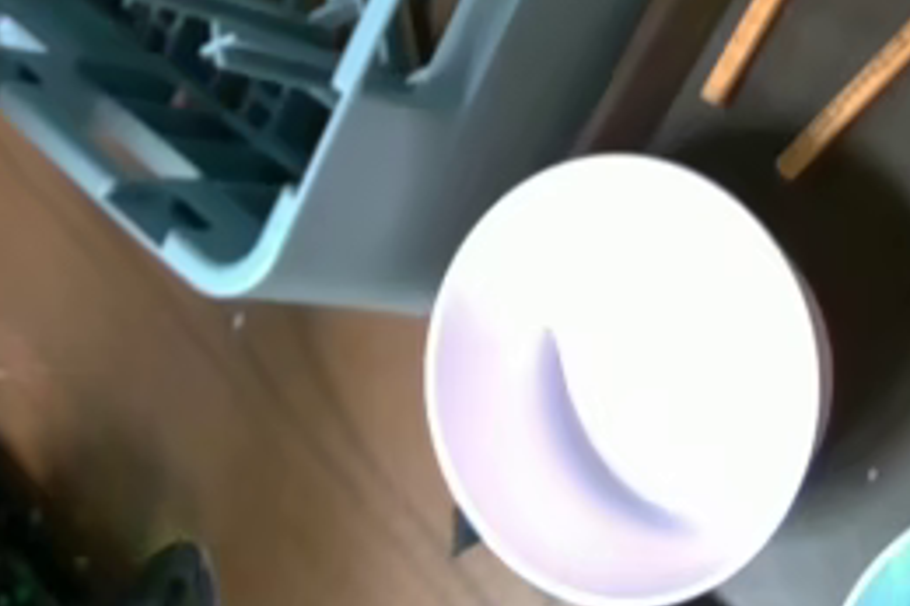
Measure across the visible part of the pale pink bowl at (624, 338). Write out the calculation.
Actual span ≈ 12.1 cm
Edge pixels: (526, 575), (718, 190)
Apparent span = √((718 - 526)² + (575 - 190)²) = 430 px
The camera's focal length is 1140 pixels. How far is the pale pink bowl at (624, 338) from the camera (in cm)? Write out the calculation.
Depth = focal length · actual span / apparent span = 1140 · 12.1 / 430 = 32.1 cm
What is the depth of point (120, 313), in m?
0.481
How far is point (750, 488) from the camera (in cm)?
31.3
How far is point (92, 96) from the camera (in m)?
0.393
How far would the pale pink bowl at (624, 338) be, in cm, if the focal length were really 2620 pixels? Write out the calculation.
Depth = focal length · actual span / apparent span = 2620 · 12.1 / 430 = 73.7 cm
